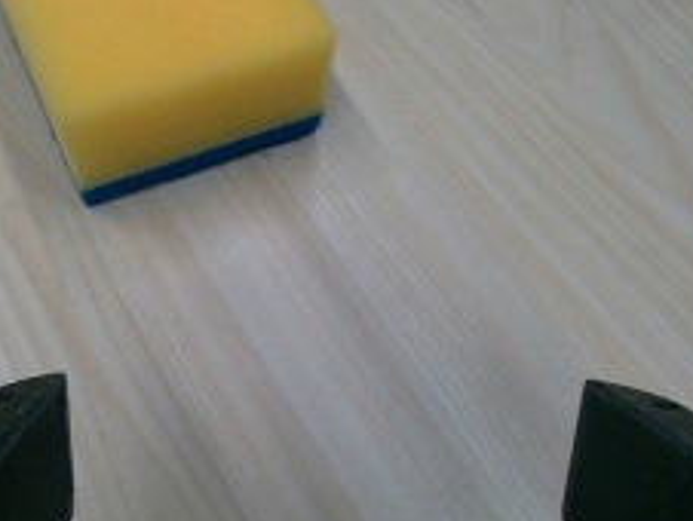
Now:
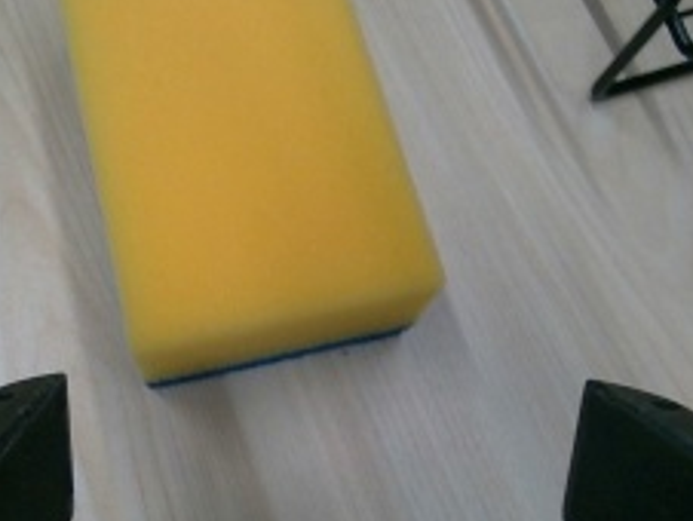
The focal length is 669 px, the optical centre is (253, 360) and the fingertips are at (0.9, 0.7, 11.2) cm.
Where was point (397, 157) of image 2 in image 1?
out of view
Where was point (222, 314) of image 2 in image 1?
[138, 81]
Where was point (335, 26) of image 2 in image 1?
out of view
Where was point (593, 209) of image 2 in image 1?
[466, 16]
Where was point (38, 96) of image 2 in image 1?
out of view
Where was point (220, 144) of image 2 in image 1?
out of view
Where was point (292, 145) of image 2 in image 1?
out of view
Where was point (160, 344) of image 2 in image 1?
[82, 115]
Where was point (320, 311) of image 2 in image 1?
[229, 72]
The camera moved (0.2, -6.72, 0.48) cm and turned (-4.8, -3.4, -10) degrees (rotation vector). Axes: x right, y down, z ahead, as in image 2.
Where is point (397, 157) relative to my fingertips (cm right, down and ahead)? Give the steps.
In image 1: out of view, so can't triangulate
Estimated depth: about 14.9 cm
Right of the camera = (x - centre x) * depth / focal length = (397 - 253) * 14.9 / 669 = 3.2 cm
Down from the camera = (y - centre y) * depth / focal length = (157 - 360) * 14.9 / 669 = -4.5 cm
From the fingertips = (right, down, depth) - fingertips = (3.2, -4.5, 14.9) - (0.9, 0.7, 11.2) = (2.3, -5.2, 3.7) cm
Between the fingers? no
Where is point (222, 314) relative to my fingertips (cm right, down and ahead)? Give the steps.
In image 1: (138, 81)
Lens distortion: small
Corrected for the turn = (138, 81) rotated by (4.8, 3.4, 10) degrees = (231, 2)
Shift in y = 2 - 314 = -312 px
Pixels from centre = 2 - 360 = -358 px
Depth = (focal length * move down - pixels from centre * move ahead) / shift = (669 * (-6.72) - (-358) * 0.48) / (-312) = (-4495.68 - (-171.84)) / (-312) = -4323.84 / (-312) = 13.9 cm
Right of the camera = (x - centre x) * depth / focal length = (222 - 253) * 13.9 / 669 = -0.6 cm
Down from the camera = (y - centre y) * depth / focal length = (314 - 360) * 13.9 / 669 = -1.0 cm
From the fingertips = (right, down, depth) - fingertips = (-0.6, -1.0, 13.9) - (0.9, 0.7, 11.2) = (-1.5, -1.7, 2.7) cm
Between the fingers? no
